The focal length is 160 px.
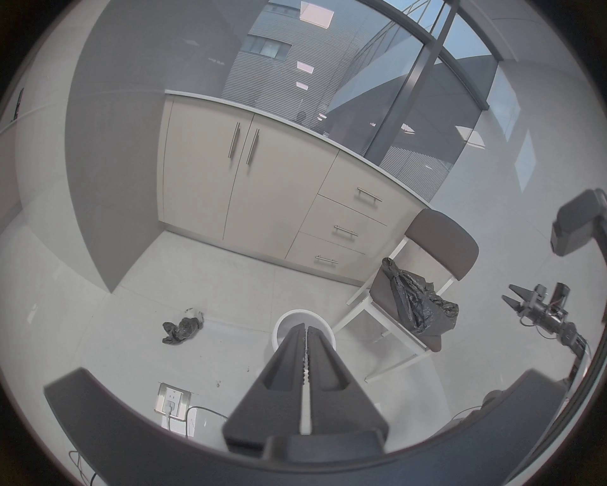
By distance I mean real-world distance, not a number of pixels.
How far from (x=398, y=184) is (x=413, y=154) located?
66.6cm

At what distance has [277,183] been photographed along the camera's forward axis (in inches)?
26.98

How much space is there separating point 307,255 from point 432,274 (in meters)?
1.085

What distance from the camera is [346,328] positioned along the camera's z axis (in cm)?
89.6

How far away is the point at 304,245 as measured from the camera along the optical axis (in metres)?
0.909

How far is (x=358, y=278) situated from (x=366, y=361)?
1.795 feet

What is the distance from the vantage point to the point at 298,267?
1.088 m

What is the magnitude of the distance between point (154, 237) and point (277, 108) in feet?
3.555

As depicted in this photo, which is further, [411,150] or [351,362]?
[411,150]

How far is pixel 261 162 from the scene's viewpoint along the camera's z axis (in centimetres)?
62.3

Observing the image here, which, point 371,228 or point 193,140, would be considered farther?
point 371,228

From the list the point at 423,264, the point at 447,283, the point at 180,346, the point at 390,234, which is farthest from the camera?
the point at 423,264

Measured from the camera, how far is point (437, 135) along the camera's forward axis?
925 mm

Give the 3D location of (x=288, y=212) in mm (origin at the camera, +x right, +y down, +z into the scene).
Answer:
(-71, -148, 777)

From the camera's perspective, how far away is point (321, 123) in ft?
3.043

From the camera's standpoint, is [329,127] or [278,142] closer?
[278,142]

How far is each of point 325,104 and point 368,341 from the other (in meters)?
1.513

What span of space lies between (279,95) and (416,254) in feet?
4.556

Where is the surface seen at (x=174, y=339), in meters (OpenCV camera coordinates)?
(-0.477, 0.357, 0.454)

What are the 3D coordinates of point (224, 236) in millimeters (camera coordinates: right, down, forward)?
(-428, -40, 832)

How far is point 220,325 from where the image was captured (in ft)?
2.051

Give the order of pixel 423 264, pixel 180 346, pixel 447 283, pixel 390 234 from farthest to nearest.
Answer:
pixel 423 264 > pixel 390 234 > pixel 447 283 > pixel 180 346

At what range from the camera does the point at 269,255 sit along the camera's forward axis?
934mm
